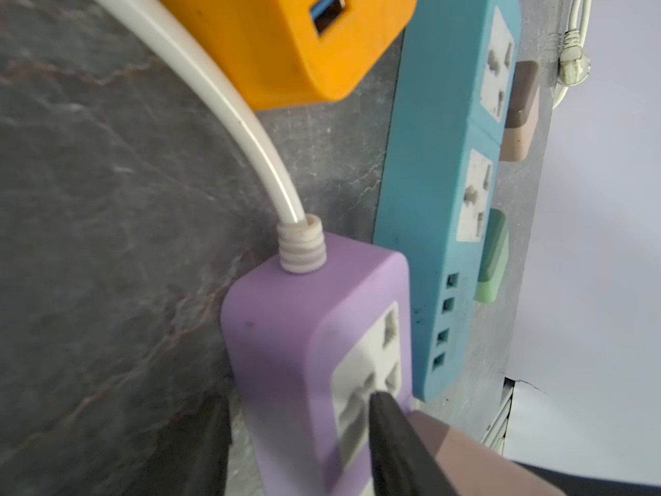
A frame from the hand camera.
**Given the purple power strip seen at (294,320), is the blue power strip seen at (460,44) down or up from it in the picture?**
up

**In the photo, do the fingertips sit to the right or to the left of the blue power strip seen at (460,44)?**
left

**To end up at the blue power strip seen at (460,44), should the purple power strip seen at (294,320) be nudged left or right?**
right

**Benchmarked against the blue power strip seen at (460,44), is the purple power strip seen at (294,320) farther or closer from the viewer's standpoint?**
closer

